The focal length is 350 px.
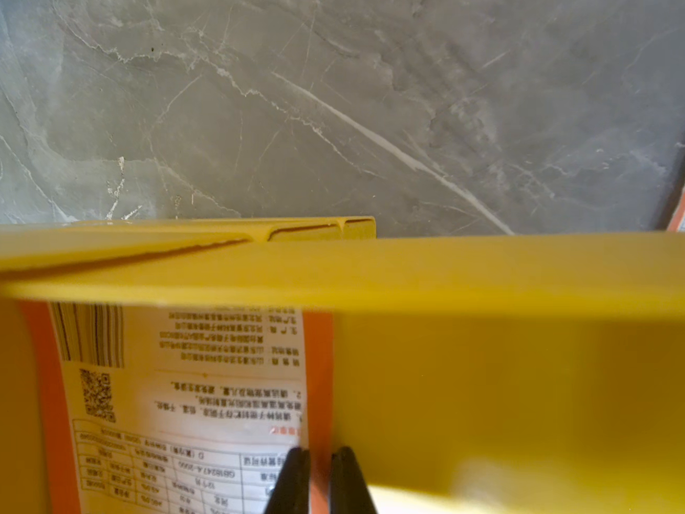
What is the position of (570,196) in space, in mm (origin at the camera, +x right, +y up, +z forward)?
(126, 31, 212)

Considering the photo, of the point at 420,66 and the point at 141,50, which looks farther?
the point at 141,50

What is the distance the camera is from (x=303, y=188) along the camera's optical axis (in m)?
0.255

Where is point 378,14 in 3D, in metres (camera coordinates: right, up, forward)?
(0.021, 0.142, 0.228)

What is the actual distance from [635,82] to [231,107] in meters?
0.244

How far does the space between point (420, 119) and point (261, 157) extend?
0.374ft

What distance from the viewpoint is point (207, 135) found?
27.3cm

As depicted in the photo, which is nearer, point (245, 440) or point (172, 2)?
point (245, 440)

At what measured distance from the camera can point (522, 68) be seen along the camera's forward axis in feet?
0.691

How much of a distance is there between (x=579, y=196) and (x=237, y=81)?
0.766 feet

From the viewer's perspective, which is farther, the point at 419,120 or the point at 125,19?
the point at 125,19

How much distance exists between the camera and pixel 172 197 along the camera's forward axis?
0.290 metres

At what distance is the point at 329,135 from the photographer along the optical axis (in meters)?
0.245

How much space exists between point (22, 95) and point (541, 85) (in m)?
0.450

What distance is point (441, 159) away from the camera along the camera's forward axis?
0.228m

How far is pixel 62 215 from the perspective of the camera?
0.331 m

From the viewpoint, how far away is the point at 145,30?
0.277m
